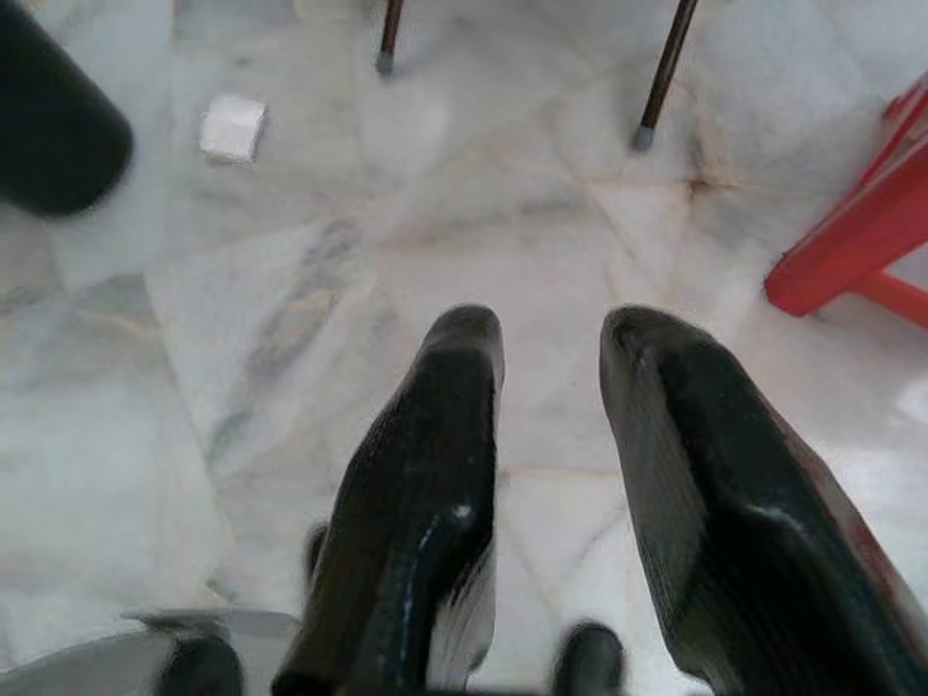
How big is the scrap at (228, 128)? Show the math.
True span: about 10.0 cm
Opposite edges: (200, 124), (261, 133)
Span in pixels = sqrt((261 - 200)^2 + (133 - 124)^2) = 62 px
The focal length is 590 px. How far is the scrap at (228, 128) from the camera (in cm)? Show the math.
Distance from the camera = focal length * true span / span in pixels = 590 * 10.0 / 62 = 95.2 cm
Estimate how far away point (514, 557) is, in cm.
68.0
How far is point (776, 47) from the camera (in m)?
0.808
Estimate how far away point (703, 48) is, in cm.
82.5
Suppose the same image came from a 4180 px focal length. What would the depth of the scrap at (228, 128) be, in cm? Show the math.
Distance from the camera = focal length * true span / span in pixels = 4180 * 10.0 / 62 = 674.2 cm
